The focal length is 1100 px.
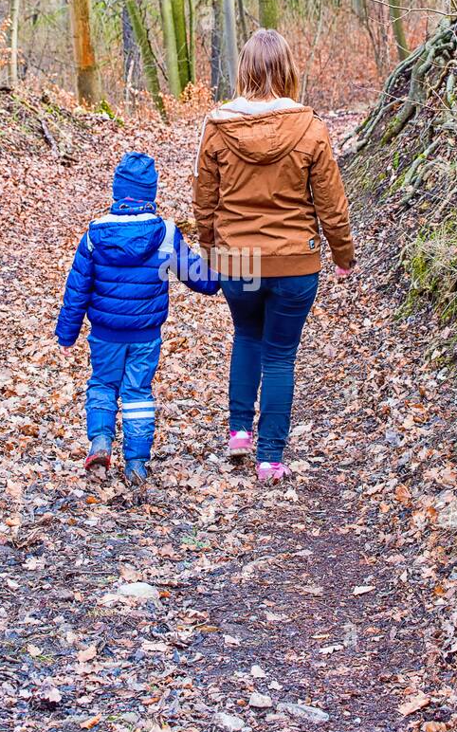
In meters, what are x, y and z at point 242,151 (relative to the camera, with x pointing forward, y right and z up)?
(5.83, 0.07, 1.15)

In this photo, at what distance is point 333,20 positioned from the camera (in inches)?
928

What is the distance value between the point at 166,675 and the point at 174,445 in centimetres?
267

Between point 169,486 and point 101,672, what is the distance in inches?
78.4

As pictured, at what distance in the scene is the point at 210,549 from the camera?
556 centimetres

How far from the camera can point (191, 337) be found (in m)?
9.21

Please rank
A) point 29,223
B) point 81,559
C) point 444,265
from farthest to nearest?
point 29,223, point 444,265, point 81,559

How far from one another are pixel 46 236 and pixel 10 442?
252 inches

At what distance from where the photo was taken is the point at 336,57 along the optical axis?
23376 mm

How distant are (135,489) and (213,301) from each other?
15.0 ft

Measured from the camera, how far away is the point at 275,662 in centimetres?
449

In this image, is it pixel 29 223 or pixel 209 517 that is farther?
pixel 29 223

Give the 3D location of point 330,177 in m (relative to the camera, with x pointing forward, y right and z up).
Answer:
(5.87, 0.55, 1.01)

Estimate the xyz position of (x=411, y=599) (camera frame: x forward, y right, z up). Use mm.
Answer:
(4850, 794, -1015)

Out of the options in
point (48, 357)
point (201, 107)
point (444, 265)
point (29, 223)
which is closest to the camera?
point (444, 265)

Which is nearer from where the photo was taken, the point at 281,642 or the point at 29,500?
the point at 281,642

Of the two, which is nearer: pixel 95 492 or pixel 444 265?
pixel 95 492

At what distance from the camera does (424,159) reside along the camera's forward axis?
910cm

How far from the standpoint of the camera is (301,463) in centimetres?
658

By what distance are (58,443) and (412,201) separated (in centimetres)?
374

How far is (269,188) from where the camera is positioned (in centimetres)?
588

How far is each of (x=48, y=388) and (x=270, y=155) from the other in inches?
117

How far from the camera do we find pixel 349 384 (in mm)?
7493
